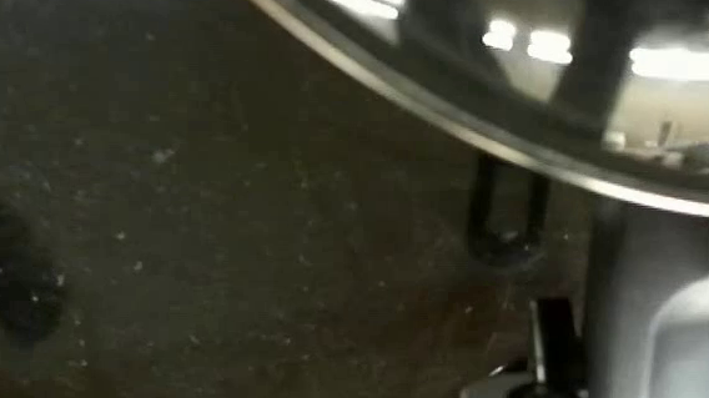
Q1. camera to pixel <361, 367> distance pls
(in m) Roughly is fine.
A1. 0.25 m.

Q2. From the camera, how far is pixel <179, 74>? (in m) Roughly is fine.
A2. 0.20 m.

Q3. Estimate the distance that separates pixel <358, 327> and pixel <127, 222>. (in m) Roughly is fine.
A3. 0.06 m.

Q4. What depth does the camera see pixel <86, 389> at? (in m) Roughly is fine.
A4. 0.26 m.

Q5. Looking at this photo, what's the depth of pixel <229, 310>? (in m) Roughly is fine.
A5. 0.24 m.

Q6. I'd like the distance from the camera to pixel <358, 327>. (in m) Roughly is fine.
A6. 0.24 m.

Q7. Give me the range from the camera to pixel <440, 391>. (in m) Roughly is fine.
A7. 0.26 m.

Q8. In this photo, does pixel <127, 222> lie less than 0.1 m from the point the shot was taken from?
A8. No.

